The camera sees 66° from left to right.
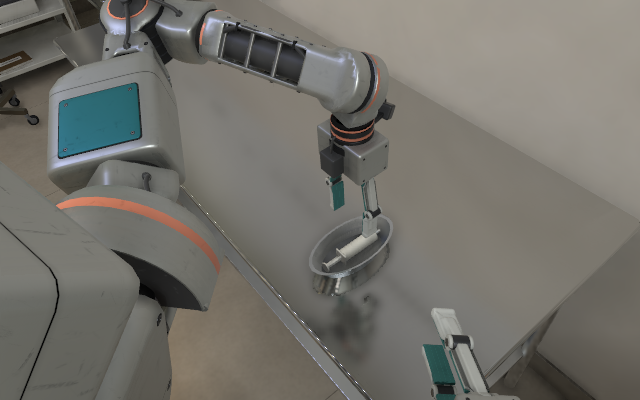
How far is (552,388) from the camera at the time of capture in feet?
5.016

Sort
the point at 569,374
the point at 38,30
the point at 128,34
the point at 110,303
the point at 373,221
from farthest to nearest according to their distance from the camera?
1. the point at 38,30
2. the point at 569,374
3. the point at 373,221
4. the point at 128,34
5. the point at 110,303

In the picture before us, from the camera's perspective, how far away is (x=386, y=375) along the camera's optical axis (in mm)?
765

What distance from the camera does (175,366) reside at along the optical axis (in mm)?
1637

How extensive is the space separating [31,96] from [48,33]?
498mm

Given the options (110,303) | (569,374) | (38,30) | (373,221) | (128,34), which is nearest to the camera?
(110,303)

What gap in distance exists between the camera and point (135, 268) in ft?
1.571

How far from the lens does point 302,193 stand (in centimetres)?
104.4

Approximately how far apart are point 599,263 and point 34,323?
3.072 ft

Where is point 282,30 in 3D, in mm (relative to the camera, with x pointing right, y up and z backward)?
(-117, 530, -1534)

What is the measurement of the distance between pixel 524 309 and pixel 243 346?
1086 millimetres

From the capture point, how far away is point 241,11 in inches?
64.43

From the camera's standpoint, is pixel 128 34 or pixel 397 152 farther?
pixel 397 152

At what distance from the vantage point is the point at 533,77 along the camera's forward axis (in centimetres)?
105.8

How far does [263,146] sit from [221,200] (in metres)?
0.187

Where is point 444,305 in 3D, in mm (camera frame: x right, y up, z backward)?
(214, -181, -844)

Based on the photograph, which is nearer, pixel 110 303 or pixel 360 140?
pixel 110 303

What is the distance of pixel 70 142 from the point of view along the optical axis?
588 mm

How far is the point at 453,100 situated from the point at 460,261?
536mm

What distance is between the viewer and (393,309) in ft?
2.768

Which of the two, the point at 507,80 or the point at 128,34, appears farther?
the point at 507,80

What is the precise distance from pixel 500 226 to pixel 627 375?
2.213ft

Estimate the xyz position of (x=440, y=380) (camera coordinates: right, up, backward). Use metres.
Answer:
(0.133, -0.199, -0.543)
